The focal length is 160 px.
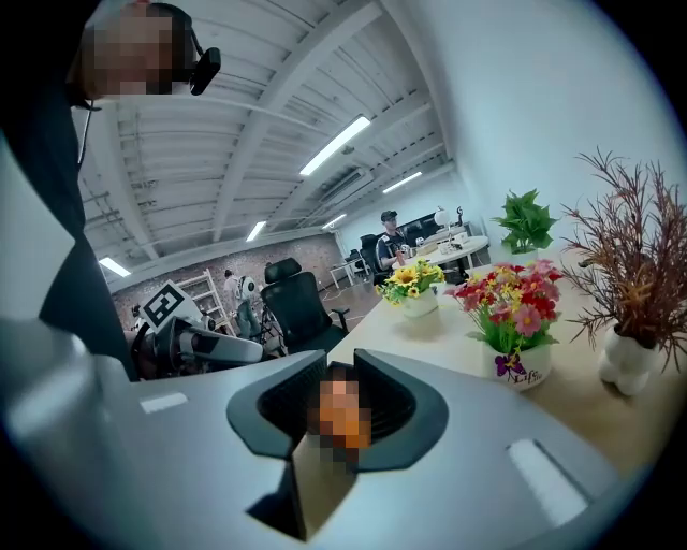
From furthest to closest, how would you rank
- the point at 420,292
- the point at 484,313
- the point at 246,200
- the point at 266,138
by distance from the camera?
the point at 246,200 > the point at 266,138 > the point at 420,292 > the point at 484,313

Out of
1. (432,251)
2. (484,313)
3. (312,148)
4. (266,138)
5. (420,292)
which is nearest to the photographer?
(484,313)

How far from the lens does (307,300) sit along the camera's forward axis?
144.7 centimetres

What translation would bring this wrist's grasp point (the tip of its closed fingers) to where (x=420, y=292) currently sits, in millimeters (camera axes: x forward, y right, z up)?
(374, 249, -10)

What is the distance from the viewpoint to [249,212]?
3.73 meters

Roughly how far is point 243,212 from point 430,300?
447.6cm

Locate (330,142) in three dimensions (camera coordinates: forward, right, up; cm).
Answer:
(173.2, -17.6, 166.7)

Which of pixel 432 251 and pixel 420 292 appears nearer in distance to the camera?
pixel 420 292

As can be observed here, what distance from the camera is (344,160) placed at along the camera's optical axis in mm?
2615

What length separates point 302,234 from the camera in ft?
16.82

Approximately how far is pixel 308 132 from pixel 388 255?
2.35 meters

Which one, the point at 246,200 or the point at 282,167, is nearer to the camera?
the point at 282,167

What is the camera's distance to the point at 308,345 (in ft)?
4.14

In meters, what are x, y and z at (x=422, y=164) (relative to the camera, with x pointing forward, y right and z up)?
(4.154, 2.424, 3.330)

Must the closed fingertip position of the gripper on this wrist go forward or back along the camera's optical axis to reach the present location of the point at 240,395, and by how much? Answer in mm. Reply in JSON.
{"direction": "back", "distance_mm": 59}

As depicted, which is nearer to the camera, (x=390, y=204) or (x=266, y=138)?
(x=266, y=138)

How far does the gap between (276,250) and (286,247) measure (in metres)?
0.32

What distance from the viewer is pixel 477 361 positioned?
238 mm

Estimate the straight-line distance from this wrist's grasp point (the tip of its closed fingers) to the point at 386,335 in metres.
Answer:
0.43

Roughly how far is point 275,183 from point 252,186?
19.79 inches

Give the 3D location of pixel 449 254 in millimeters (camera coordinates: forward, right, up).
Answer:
(1180, 862, 153)

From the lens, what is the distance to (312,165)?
6.940ft

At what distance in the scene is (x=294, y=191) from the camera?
369.4 centimetres

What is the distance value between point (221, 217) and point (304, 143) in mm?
2286

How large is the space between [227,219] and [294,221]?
6.627 feet

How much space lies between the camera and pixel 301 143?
229.3 cm

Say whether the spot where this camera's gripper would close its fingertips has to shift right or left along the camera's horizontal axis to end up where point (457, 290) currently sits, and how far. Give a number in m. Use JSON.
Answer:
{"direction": "right", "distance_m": 0.183}
